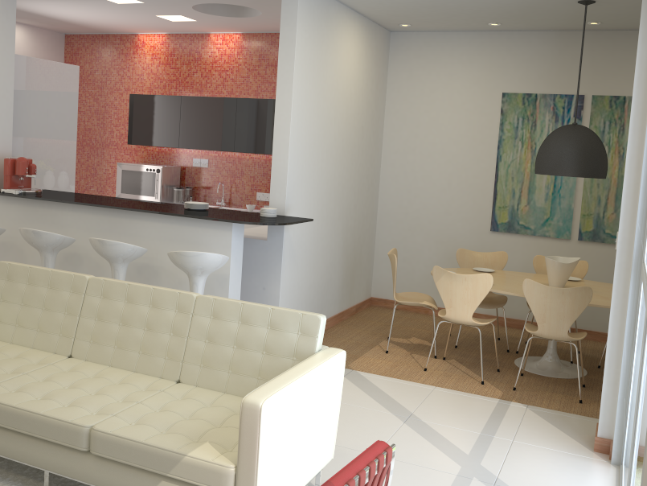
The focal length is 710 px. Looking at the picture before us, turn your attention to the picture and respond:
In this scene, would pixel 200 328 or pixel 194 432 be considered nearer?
pixel 194 432

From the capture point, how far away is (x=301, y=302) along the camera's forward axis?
21.7ft

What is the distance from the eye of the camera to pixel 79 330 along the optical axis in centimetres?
431

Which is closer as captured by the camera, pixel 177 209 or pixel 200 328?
pixel 200 328

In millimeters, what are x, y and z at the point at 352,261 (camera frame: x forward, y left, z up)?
(7749, -313, -203)

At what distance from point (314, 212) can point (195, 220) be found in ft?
4.43

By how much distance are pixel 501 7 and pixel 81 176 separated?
632 cm

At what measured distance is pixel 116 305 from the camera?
4248mm

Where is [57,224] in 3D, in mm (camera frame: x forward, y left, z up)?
(6248, 2358, 167)

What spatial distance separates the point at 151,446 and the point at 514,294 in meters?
3.62

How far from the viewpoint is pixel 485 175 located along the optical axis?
783cm

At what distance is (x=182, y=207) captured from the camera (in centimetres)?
613

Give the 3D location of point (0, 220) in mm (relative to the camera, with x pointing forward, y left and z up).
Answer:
(6514, 2993, 212)

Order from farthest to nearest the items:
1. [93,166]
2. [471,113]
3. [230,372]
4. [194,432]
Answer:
[93,166]
[471,113]
[230,372]
[194,432]

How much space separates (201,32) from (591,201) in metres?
5.18

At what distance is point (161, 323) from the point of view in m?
4.11

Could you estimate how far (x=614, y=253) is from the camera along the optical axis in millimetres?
7400

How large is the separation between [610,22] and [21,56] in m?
5.73

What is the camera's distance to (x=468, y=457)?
14.4 ft

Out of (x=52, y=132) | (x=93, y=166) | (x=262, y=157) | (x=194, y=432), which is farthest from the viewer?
(x=93, y=166)

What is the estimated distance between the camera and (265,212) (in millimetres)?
5881

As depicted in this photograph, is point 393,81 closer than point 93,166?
Yes

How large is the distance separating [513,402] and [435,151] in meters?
3.41
